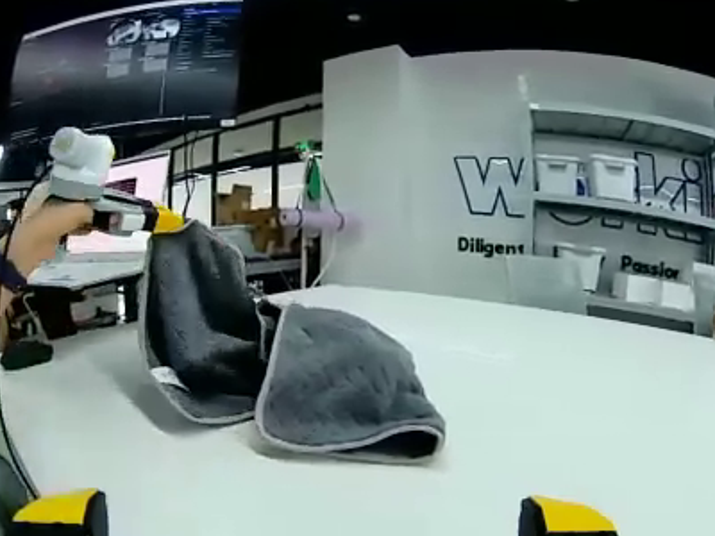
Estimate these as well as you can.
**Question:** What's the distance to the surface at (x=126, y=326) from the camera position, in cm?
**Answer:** 66.6 cm

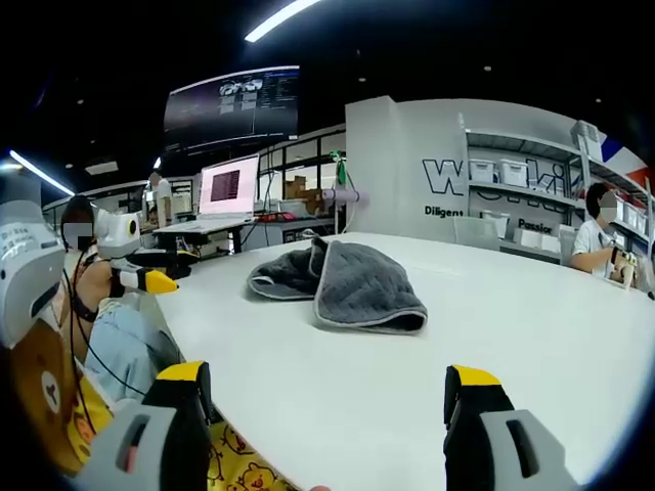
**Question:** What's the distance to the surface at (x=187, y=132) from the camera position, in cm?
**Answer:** 59.6 cm

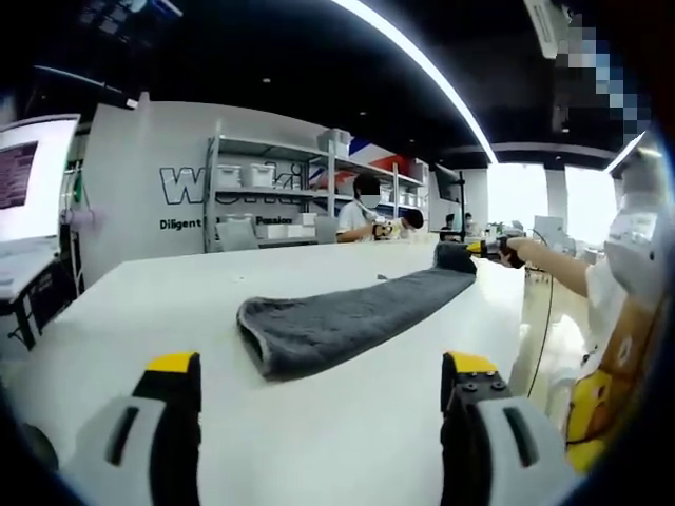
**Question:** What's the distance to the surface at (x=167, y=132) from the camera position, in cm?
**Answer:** 173.9 cm

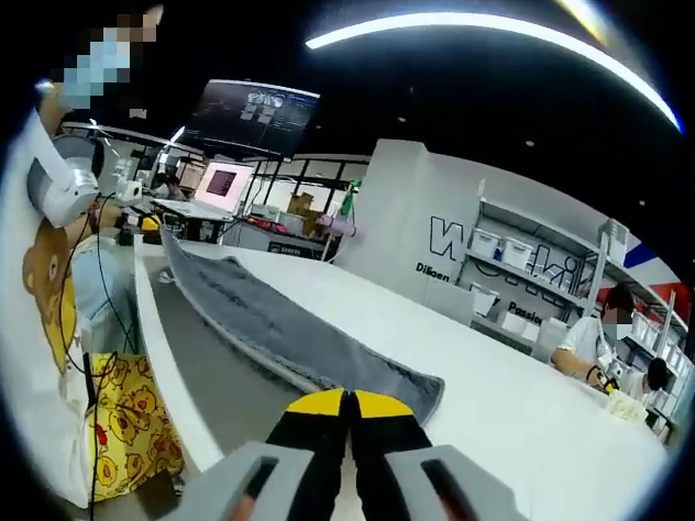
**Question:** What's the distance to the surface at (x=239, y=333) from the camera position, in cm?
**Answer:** 31.7 cm

